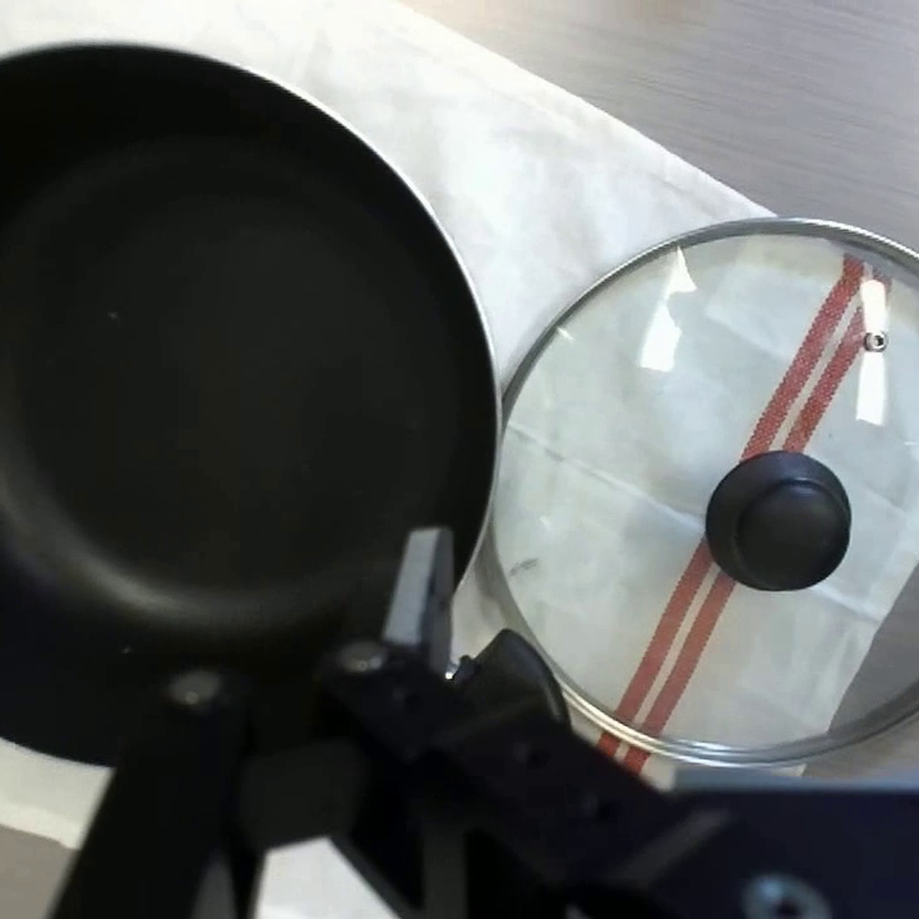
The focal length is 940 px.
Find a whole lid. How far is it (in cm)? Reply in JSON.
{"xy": [772, 429], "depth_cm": 41.6}
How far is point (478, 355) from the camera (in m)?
0.32
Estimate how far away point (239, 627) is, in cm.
43.4
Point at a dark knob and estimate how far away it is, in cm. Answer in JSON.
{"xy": [777, 506], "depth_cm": 36.5}
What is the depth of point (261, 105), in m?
0.33
